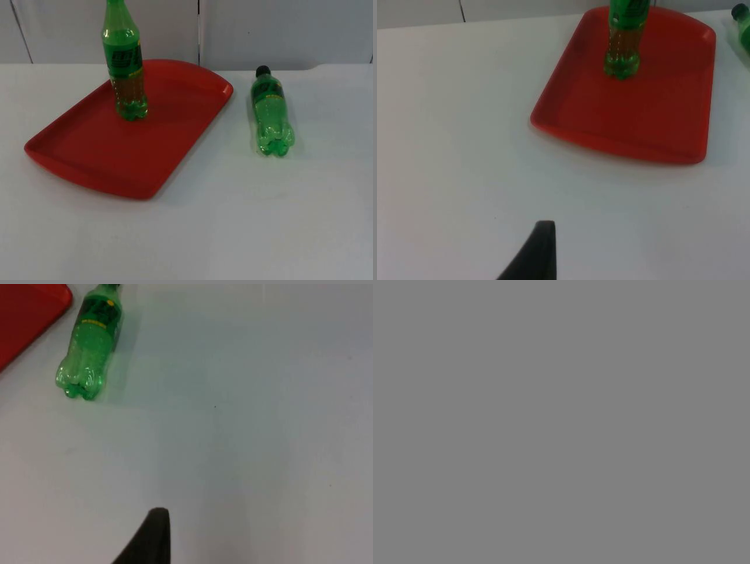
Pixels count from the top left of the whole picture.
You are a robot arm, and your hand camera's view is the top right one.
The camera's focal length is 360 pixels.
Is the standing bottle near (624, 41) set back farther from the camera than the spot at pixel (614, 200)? Yes.
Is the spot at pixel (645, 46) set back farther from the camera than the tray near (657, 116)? Yes.
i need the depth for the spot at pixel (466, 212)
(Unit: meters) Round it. 0.45 m.
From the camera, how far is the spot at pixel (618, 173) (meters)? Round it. 0.49 m.
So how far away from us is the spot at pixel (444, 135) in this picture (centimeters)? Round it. 53 cm.
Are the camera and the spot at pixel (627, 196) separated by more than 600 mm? No.
